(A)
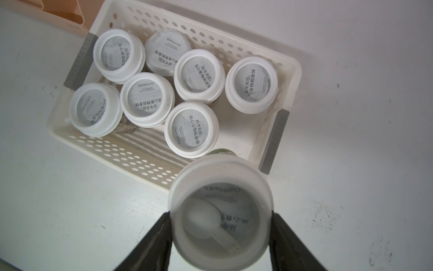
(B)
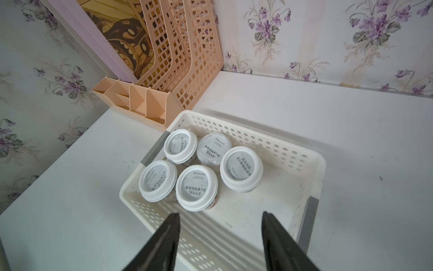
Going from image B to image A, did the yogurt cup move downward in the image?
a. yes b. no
b
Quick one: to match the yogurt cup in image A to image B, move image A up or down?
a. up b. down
b
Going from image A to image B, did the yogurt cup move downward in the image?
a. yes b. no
a
